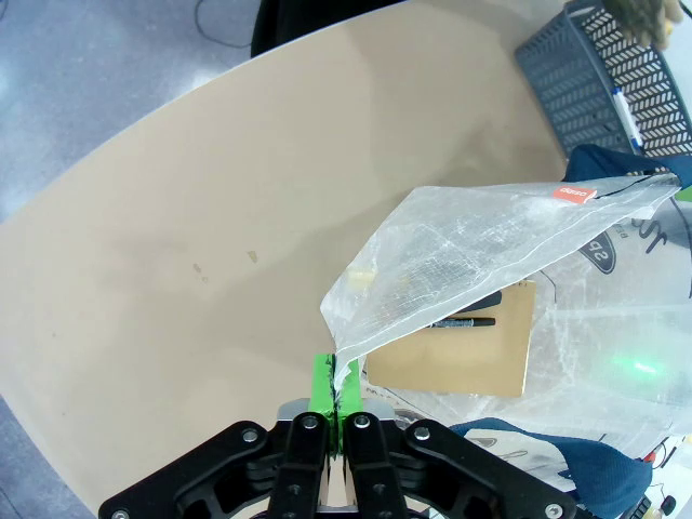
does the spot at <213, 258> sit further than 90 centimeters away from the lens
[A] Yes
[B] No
[B]
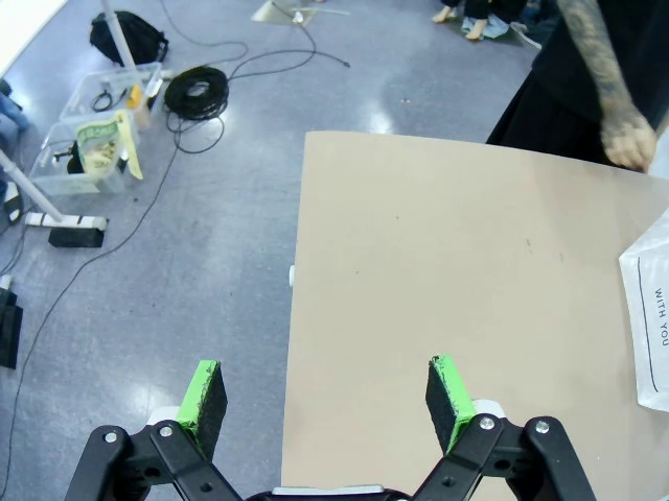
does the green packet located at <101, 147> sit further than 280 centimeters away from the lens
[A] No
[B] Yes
[A]
